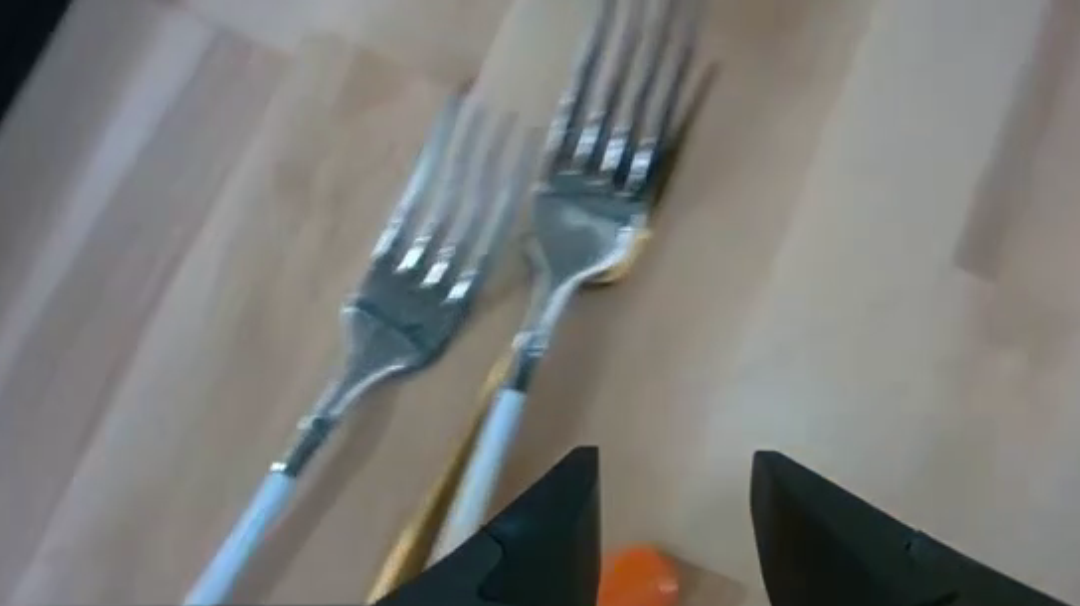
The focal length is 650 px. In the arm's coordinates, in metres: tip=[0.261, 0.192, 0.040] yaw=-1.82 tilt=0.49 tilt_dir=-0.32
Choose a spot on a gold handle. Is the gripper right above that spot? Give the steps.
Gold handle: pixel (428, 521)
Where the gripper would land: (655, 470)
Offset right in the picture ~ -0.053 m
Offset up in the picture ~ -0.011 m
Picture right, in the arm's axes = (cos(yaw), sin(yaw)) = (cos(-1.82), sin(-1.82)) = (-0.247, -0.969)
Picture up, in the arm's axes = (-sin(yaw), cos(yaw)) = (0.969, -0.247)
Move = offset right * picture right + offset up * picture up = -0.053 * (-0.247, -0.969) + (-0.011) * (0.969, -0.247) = (0.002, 0.054) m
Target = tip + move = (0.261, 0.192) + (0.002, 0.054) = (0.263, 0.246) m
Length of the move = sqrt(0.002**2 + 0.054**2) = 0.054 m
Lined up (within 0.02 m)? 0.054 >= 0.02, so no
